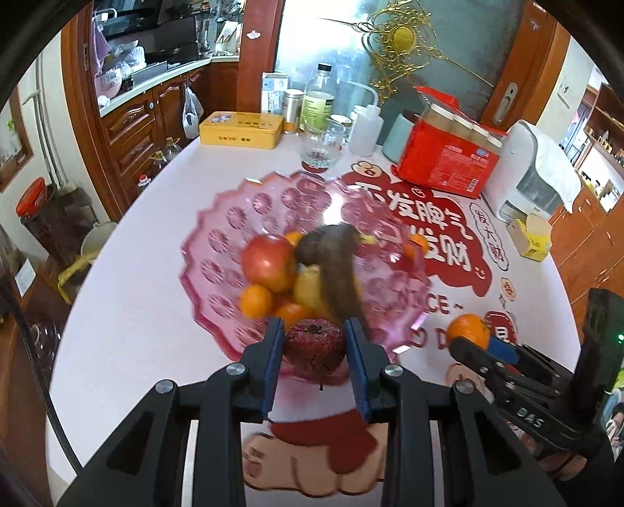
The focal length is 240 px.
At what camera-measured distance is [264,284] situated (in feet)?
0.794

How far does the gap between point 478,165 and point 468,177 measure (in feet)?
0.137

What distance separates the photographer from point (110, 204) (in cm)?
89.4

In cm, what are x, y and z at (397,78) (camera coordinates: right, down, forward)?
(22.7, -48.5, 45.4)

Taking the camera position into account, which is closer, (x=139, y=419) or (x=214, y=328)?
(x=139, y=419)

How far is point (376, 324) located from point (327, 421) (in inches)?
4.67

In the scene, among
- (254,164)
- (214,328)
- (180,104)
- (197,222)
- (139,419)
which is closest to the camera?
(139,419)

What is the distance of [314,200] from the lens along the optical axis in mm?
337

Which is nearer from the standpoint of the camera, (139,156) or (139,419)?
(139,419)

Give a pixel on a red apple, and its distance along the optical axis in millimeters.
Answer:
[314,345], 106 millimeters

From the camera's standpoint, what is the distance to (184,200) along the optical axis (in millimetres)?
357

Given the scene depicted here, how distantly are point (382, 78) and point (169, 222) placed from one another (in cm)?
60.6

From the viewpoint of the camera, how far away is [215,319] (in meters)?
0.199

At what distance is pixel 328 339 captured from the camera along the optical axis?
109 mm

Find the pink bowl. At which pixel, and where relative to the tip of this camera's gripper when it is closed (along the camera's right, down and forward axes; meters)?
(218, 250), offset (-0.105, -0.052, 0.132)

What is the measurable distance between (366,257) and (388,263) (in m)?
0.033

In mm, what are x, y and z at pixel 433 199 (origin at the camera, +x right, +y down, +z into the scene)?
(283, -151, 488)

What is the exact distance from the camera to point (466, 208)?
1.658 ft

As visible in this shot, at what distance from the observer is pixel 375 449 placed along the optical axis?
20.0cm
